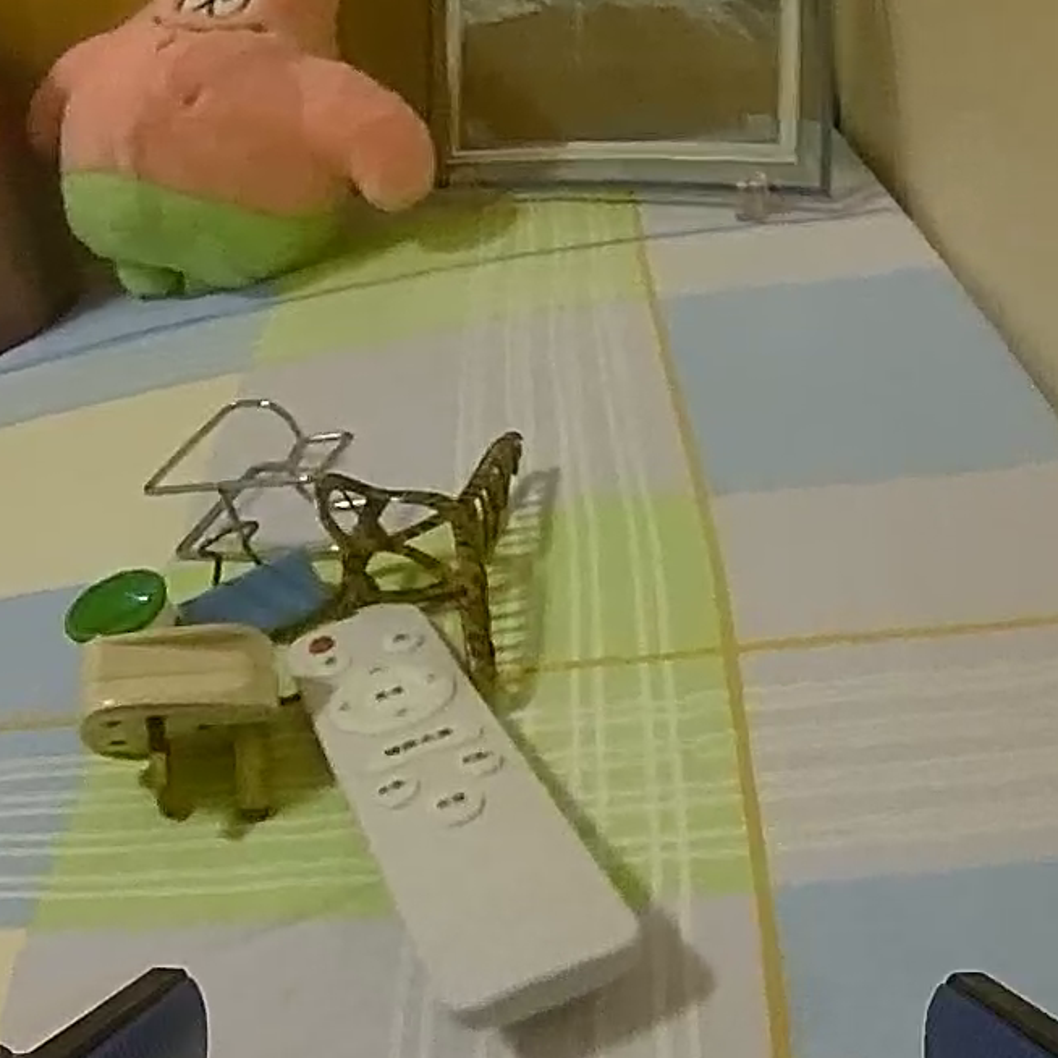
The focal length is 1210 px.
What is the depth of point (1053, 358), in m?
0.366
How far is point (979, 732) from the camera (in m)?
0.266
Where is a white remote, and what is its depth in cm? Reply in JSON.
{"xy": [508, 908], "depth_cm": 22.8}
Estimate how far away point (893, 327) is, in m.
0.417
